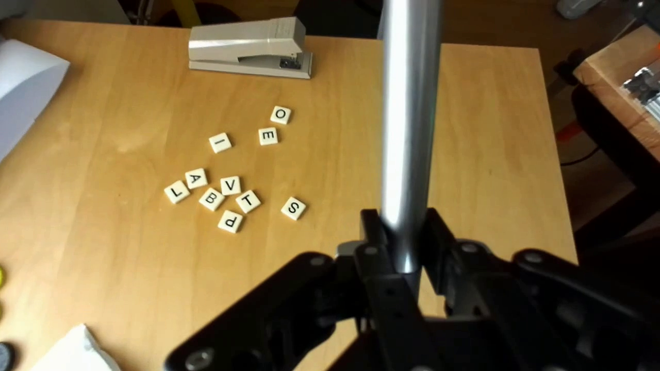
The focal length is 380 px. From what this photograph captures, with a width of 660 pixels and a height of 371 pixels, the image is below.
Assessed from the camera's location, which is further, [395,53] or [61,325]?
[61,325]

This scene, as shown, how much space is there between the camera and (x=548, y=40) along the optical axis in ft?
4.684

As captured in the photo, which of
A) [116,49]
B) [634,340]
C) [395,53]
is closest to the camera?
[634,340]

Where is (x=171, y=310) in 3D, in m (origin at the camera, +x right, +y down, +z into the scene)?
(-0.148, 0.114, 0.349)

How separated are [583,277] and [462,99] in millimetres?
366

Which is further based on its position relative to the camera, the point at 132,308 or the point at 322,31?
the point at 322,31

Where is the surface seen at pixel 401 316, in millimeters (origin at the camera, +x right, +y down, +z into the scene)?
(16, 30, 89)

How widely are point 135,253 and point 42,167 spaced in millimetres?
142

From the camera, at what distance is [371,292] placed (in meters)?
0.098

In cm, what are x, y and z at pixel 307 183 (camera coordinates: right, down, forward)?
(-2.7, -0.5, 39.8)

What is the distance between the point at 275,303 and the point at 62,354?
33.4 centimetres

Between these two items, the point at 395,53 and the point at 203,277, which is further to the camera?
the point at 203,277

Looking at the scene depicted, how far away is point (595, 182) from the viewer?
4.041 ft

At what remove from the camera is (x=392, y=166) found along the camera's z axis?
14.3 centimetres

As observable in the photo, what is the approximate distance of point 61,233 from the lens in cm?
36.9

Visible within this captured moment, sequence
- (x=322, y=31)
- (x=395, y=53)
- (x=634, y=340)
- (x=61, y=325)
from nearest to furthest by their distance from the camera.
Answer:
(x=634, y=340), (x=395, y=53), (x=61, y=325), (x=322, y=31)

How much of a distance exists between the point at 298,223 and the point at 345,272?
26.2 cm

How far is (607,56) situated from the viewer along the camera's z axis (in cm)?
49.4

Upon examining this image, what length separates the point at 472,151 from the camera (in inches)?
16.55

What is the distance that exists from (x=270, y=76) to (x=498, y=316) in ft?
1.323

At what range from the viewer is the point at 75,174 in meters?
0.391

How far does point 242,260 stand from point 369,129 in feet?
0.643

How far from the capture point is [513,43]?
56.13 inches
